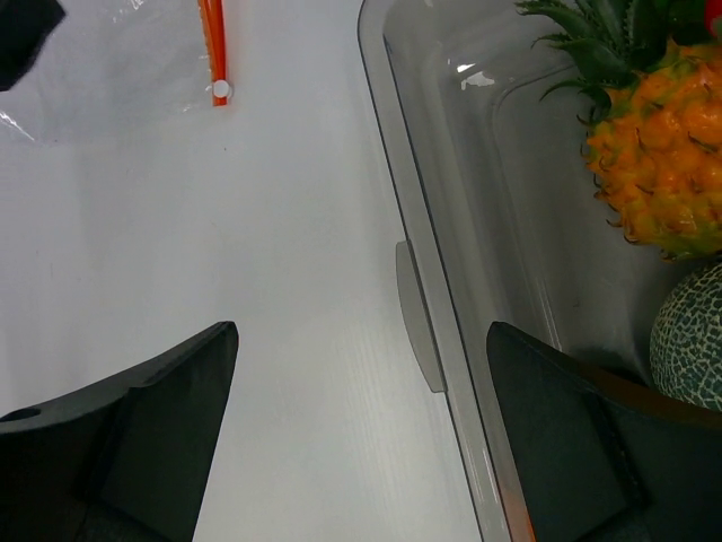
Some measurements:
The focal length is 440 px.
> How big is the gap between the gripper tips and the netted green melon at x=694, y=351?
It measures 16.3 cm.
> Is the pineapple at x=660, y=158 on the gripper's right or left side?
For the pineapple at x=660, y=158, it's right.
> Robot self-check: advance 4 cm in gripper direction; still short of the pineapple at x=660, y=158? Write 1 for yes and 0 for no.
1
